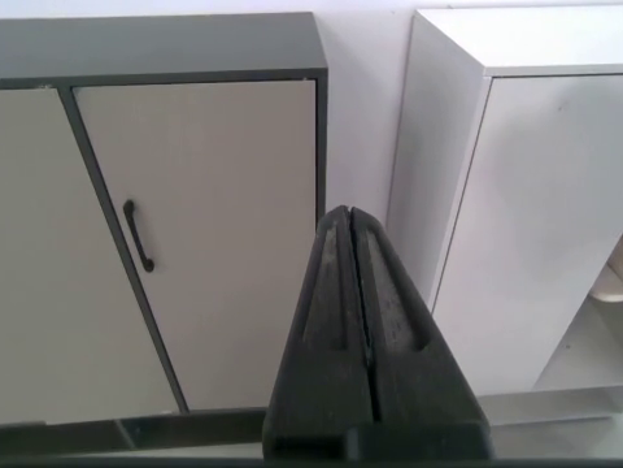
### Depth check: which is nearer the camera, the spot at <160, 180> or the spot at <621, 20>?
the spot at <160, 180>

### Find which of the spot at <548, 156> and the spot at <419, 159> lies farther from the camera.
the spot at <419, 159>

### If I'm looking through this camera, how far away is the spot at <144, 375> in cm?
71.1 centimetres

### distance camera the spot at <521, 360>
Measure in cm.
77.7 centimetres

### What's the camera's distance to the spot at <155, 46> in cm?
48.8 centimetres

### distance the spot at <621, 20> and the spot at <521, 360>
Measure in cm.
56.0 centimetres

